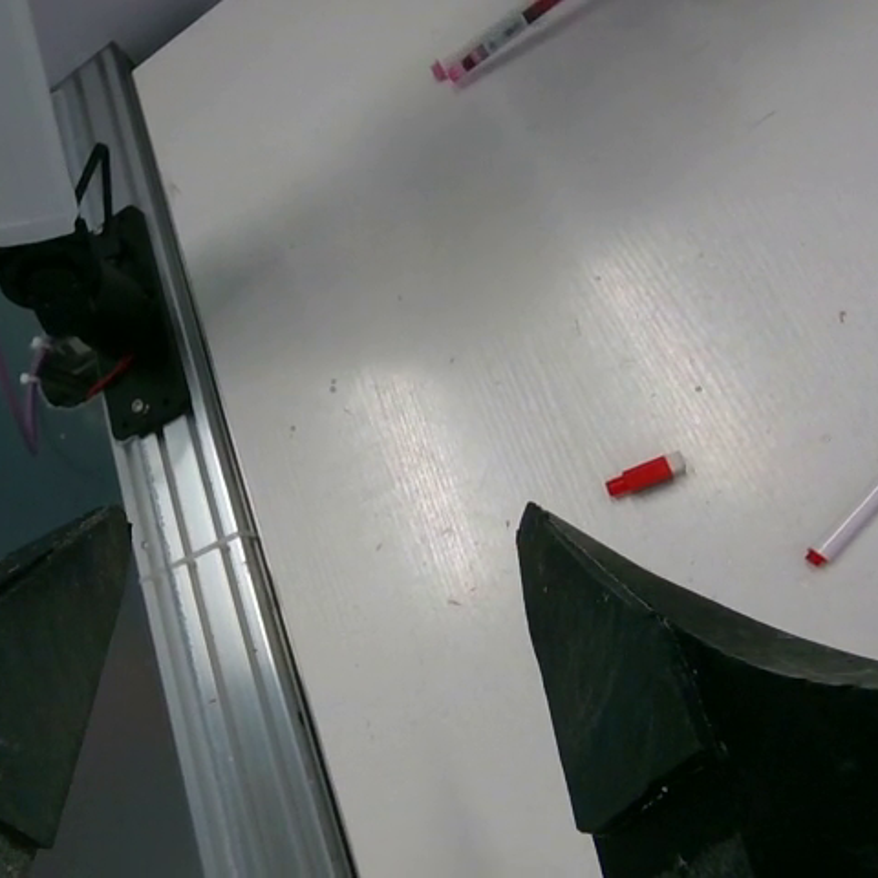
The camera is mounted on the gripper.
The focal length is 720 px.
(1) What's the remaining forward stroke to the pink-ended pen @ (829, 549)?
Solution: It's 9.8cm.
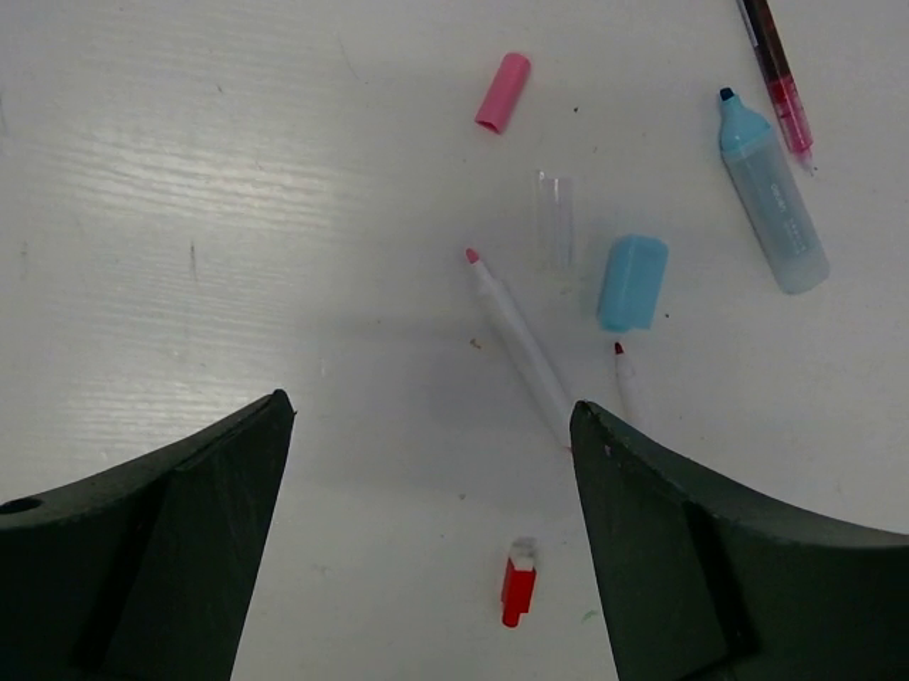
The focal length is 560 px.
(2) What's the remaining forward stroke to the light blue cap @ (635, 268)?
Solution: It's 10.2cm.
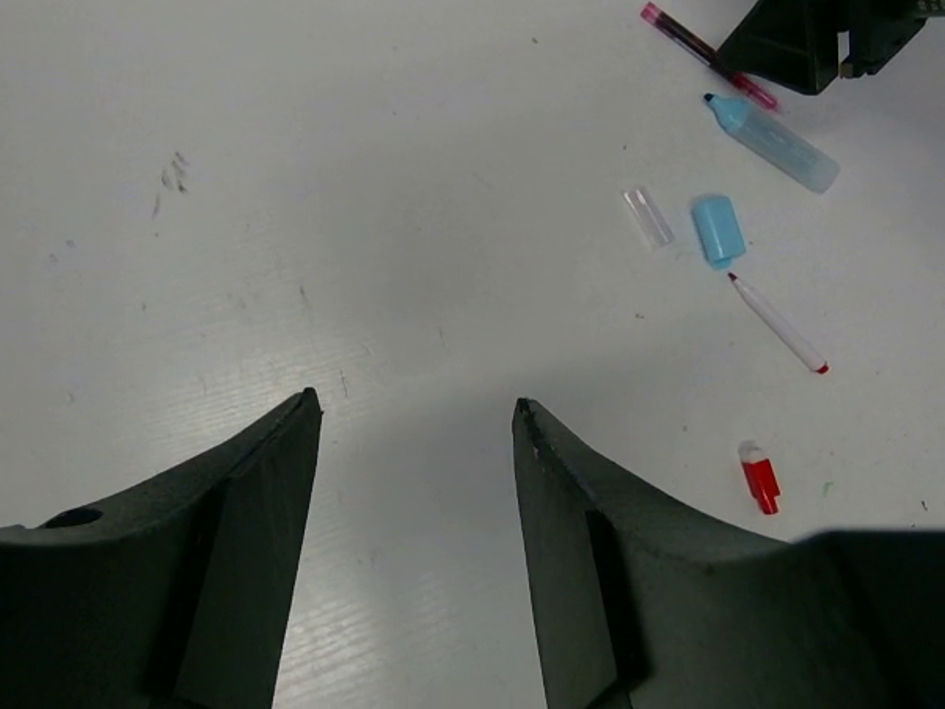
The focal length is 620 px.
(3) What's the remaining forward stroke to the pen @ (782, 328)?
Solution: It's 18.0cm.
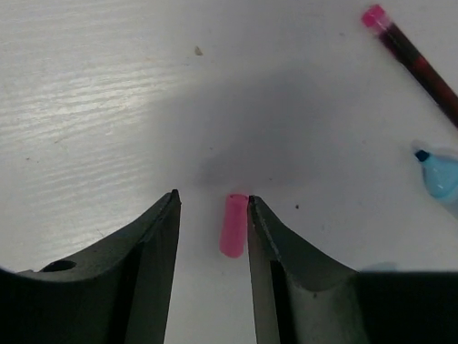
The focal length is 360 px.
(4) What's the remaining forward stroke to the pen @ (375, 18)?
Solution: It's 7.4cm.
